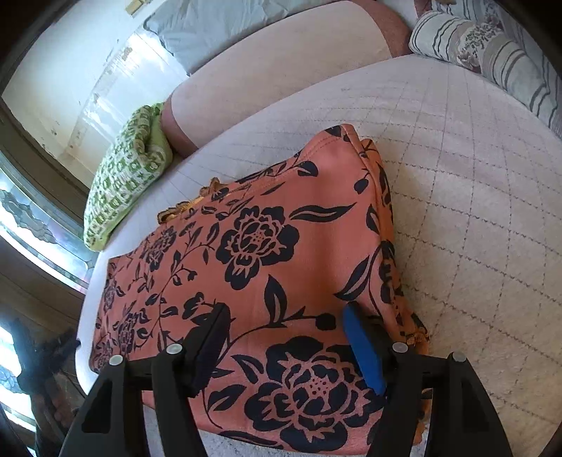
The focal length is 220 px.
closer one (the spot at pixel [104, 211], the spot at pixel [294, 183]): The spot at pixel [294, 183]
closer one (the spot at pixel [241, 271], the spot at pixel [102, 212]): The spot at pixel [241, 271]
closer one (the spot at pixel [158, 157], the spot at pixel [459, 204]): The spot at pixel [459, 204]
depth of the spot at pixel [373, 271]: 11.0 cm
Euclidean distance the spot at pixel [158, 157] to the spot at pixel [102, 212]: 31.2 cm
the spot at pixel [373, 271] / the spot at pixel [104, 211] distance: 83.4 cm
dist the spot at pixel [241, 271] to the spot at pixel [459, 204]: 17.9 cm
